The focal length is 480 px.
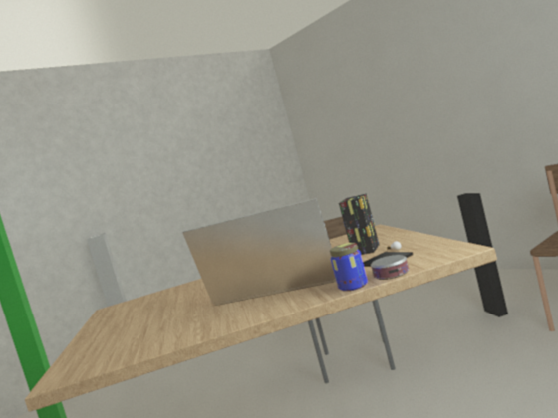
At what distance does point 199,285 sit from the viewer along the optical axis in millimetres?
1601

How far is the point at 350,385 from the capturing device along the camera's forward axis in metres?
2.613

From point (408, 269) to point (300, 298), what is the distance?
26.2 cm

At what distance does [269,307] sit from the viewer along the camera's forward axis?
1.140 metres

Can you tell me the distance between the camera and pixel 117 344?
1.166 meters

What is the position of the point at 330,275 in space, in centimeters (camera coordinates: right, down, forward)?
(12.9, 16.7, 119.5)

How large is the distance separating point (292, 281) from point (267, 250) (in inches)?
4.14

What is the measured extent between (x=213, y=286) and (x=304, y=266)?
0.253 m

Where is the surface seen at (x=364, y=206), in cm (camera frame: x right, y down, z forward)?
(25.1, -0.6, 140.4)

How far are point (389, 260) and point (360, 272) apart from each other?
9.0cm

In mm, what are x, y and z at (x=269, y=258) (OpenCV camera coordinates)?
(-24, 125, 1203)

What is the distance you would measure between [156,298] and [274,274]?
551mm

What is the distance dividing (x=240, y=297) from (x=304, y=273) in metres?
0.189

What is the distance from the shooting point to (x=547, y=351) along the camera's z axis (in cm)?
242.8

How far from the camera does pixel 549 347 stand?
246.1 centimetres

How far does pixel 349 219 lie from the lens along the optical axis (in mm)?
1404

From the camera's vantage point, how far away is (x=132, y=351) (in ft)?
3.543

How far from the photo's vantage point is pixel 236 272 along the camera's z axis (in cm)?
123.3
